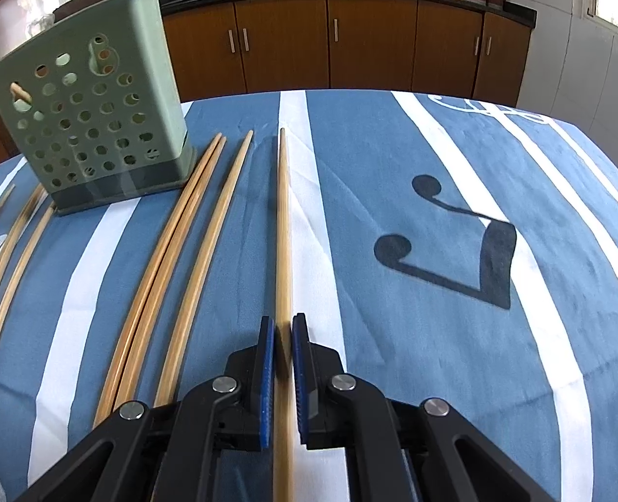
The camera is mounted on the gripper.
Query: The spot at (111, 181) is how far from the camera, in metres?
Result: 0.181 m
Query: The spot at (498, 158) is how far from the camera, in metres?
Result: 0.229 m
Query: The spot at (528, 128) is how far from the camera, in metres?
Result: 0.286 m
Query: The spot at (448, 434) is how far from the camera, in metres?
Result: 0.057 m
